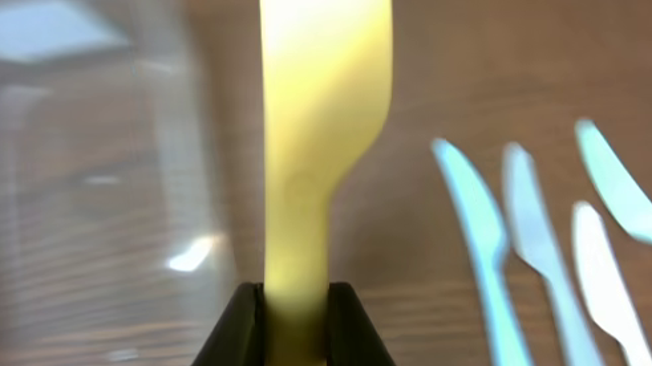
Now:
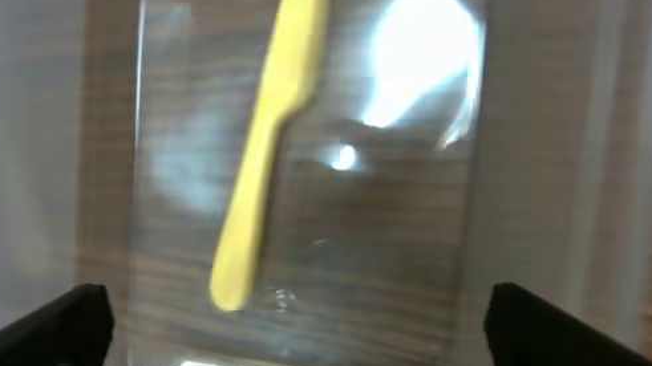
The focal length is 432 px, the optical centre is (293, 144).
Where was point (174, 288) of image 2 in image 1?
[50, 365]
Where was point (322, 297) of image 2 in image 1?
[152, 343]
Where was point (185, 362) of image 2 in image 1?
out of view
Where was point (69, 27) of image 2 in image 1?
out of view
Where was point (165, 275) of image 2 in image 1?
[42, 356]
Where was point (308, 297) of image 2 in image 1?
[143, 345]
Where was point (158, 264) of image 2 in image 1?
[37, 349]
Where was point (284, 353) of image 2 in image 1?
out of view
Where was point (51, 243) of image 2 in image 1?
out of view
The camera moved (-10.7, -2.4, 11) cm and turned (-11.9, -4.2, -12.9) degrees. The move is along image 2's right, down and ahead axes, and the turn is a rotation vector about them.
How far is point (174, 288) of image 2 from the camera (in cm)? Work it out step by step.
Match in image 1: (50, 365)
Lens distortion: small
Corrected for the turn = (50, 365) rotated by (11.9, 4.2, 12.9) degrees = (75, 207)
Shift in x = 75 − 174 = -99 px
Pixels from centre = 75 − 293 = -218 px
Depth = (focal length × move right − pixels from centre × move ahead) ÷ shift = (432 × (-10.7) − (-218) × 11) ÷ (-99) = (-4622.4 − (-2398)) ÷ (-99) = -2224.4 ÷ (-99) = 22.5 cm
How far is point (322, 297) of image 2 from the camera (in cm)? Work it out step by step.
Match in image 1: (152, 343)
Lens distortion: small
Corrected for the turn = (152, 343) rotated by (11.9, 4.2, 12.9) degrees = (166, 211)
Shift in x = 166 − 322 = -156 px
Pixels from centre = 166 − 293 = -127 px
Depth = (focal length × move right − pixels from centre × move ahead) ÷ shift = (432 × (-10.7) − (-127) × 11) ÷ (-156) = (-4622.4 − (-1397)) ÷ (-156) = -3225.4 ÷ (-156) = 20.7 cm
